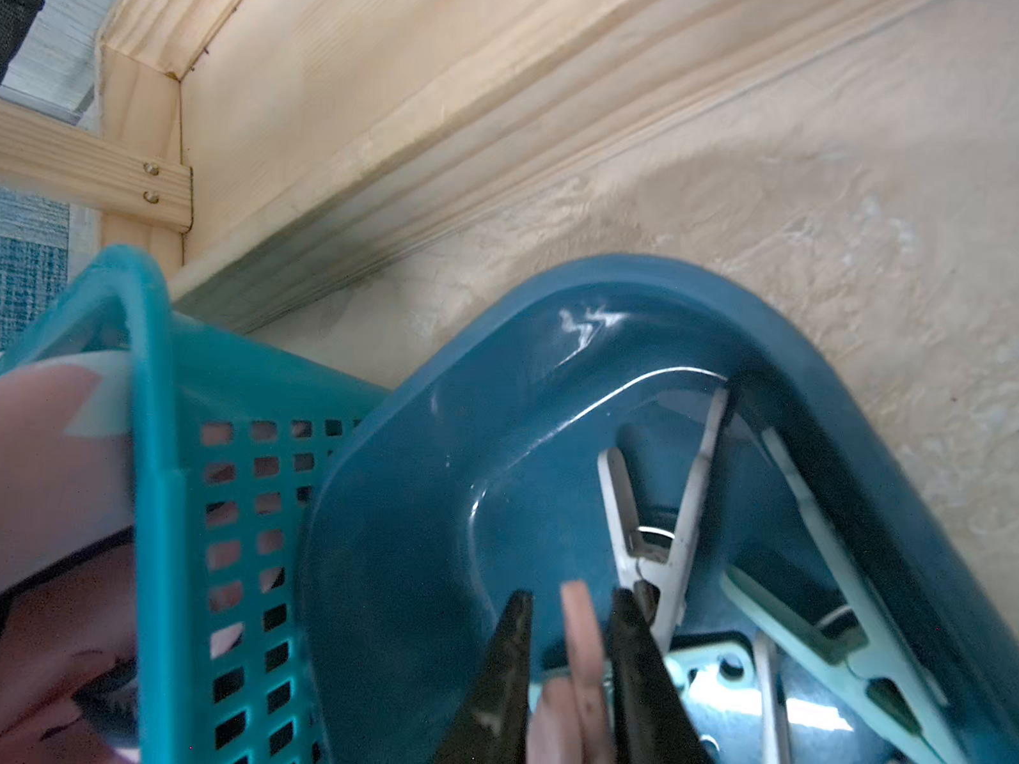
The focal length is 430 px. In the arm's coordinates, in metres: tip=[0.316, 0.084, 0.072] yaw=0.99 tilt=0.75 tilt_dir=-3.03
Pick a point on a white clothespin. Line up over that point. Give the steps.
White clothespin: at (661, 528)
Going straight down, the gripper lands at: (580, 618)
Offset right in the image ~ 0.000 m
Offset up in the image ~ 0.009 m
Image right, in the arm's axes = (cos(yaw), sin(yaw)) = (cos(0.99), sin(0.99)) = (0.549, 0.836)
Image up, in the arm's axes = (-sin(yaw), cos(yaw)) = (-0.836, 0.549)
Move = offset right * image right + offset up * image up = 0.000 * (0.549, 0.836) + 0.009 * (-0.836, 0.549) = (-0.008, 0.005) m
Target = tip + move = (0.316, 0.084) + (-0.008, 0.005) = (0.308, 0.089) m
Distance to move = sqrt((-0.008)**2 + 0.005**2) = 0.009 m
Lined up before the move (within 0.02 m)? 0.009 < 0.02, so yes
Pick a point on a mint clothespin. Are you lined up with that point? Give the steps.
Mint clothespin: at (875, 656)
Going straight down, the gripper lands at: (580, 618)
Offset right in the image ~ 0.057 m
Offset up in the image ~ -0.010 m
Image right, in the arm's axes = (cos(yaw), sin(yaw)) = (cos(0.99), sin(0.99)) = (0.549, 0.836)
Image up, in the arm's axes = (-sin(yaw), cos(yaw)) = (-0.836, 0.549)
Move = offset right * image right + offset up * image up = 0.057 * (0.549, 0.836) + (-0.010) * (-0.836, 0.549) = (0.040, 0.042) m
Target = tip + move = (0.316, 0.084) + (0.040, 0.042) = (0.356, 0.126) m
Distance to move = sqrt(0.040**2 + 0.042**2) = 0.058 m
Lined up (within 0.02 m)? 0.058 >= 0.02, so no
